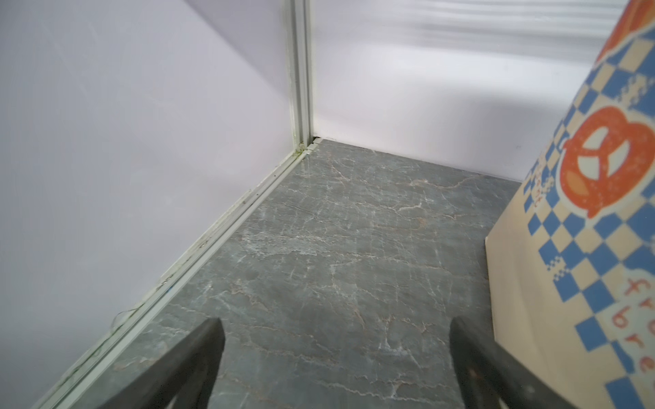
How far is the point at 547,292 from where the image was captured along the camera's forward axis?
5.37 inches

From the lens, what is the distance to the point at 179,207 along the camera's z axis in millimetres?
295

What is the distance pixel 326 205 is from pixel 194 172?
182 millimetres

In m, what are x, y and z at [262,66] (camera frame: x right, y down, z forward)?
(-0.111, -0.203, 0.369)

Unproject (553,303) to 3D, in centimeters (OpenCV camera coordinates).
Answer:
(12.6, 5.4, 13.0)

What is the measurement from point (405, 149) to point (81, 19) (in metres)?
0.44

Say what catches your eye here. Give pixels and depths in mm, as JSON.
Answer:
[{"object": "bag", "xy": [584, 248], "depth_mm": 117}]

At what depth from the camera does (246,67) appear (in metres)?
0.34

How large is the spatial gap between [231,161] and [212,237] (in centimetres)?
11.2

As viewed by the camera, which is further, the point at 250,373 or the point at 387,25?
the point at 387,25

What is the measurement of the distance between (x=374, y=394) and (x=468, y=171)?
0.36 metres

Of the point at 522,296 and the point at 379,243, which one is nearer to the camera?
the point at 522,296

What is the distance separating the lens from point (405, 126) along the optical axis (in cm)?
43.8

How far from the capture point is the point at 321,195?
13.92 inches

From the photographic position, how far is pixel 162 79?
24.2 centimetres

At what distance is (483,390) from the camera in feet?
0.23

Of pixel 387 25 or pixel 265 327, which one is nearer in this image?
pixel 265 327

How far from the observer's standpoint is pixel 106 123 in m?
0.21
